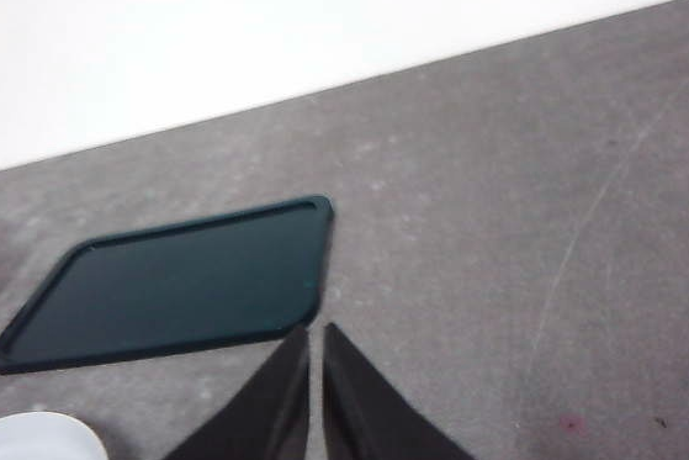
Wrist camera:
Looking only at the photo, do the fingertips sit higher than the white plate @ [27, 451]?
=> yes
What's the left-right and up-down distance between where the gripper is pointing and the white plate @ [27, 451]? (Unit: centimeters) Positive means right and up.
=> [-17.2, -18.5]
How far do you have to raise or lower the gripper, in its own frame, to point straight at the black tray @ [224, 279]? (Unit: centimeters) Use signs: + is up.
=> -13.4
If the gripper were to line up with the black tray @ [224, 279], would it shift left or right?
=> left
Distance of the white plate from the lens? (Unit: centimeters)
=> 33.6
